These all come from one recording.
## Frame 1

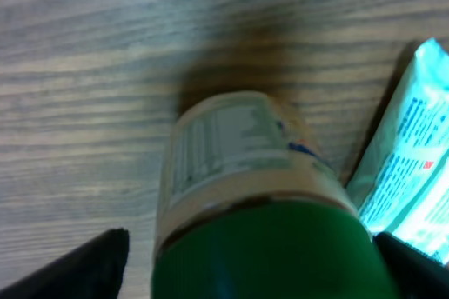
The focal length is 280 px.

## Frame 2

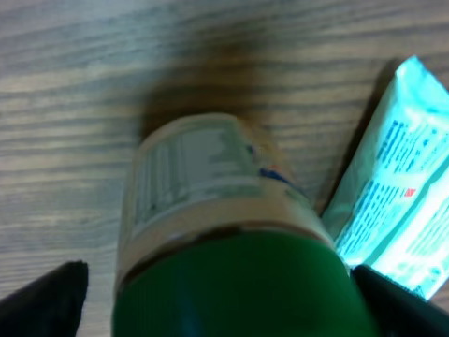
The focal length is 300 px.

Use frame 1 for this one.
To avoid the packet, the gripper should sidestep left.
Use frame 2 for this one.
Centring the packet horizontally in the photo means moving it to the left.
